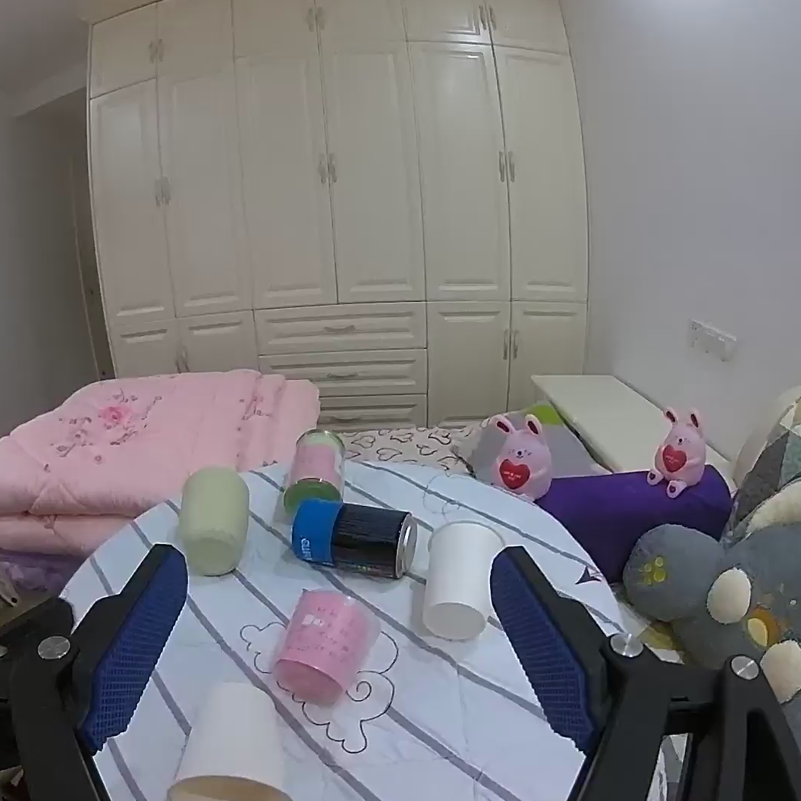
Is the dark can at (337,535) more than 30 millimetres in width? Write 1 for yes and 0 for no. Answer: 1
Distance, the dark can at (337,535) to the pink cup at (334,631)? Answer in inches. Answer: roughly 5.0 inches
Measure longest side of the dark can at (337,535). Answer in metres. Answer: roughly 0.118 metres
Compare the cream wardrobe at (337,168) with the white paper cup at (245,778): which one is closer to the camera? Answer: the white paper cup
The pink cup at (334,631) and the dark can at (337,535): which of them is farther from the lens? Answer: the dark can
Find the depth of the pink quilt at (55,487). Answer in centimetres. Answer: roughly 94.8 centimetres
